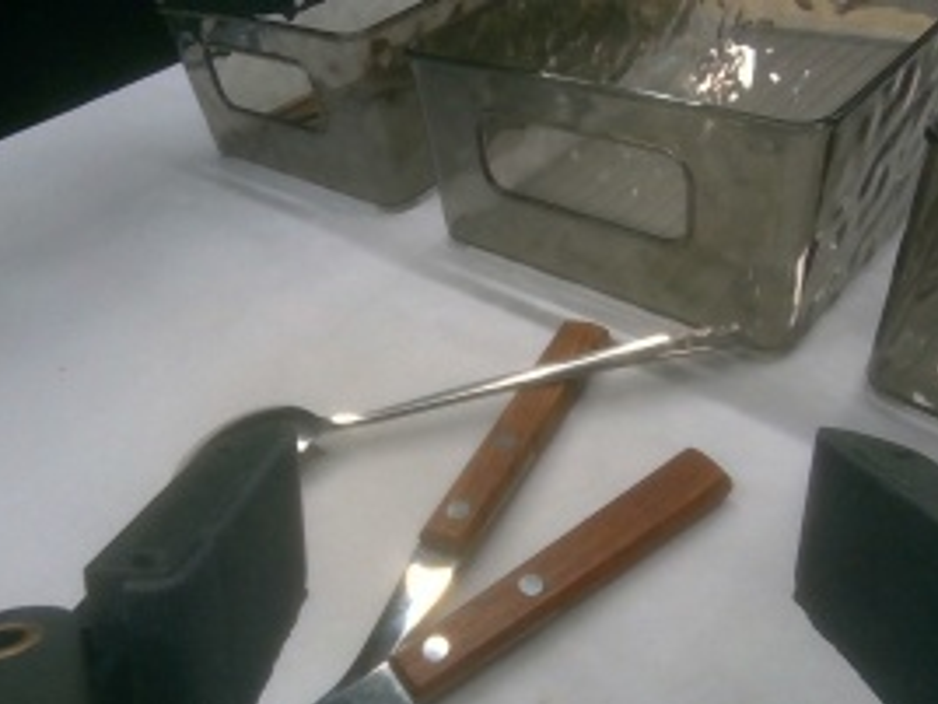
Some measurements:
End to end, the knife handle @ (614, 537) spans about 9.6 cm.
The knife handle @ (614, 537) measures 1.4 cm across.
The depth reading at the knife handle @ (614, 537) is 18.8 cm.
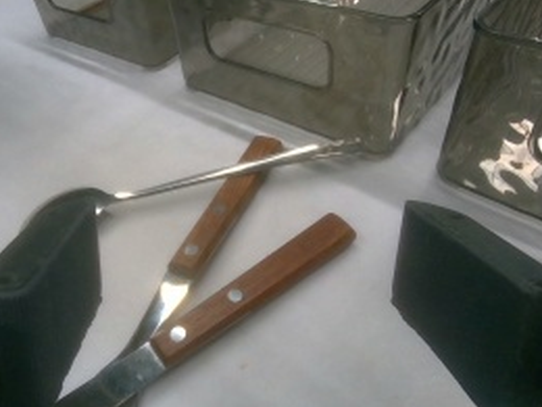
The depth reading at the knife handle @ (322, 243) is 19.3 cm.
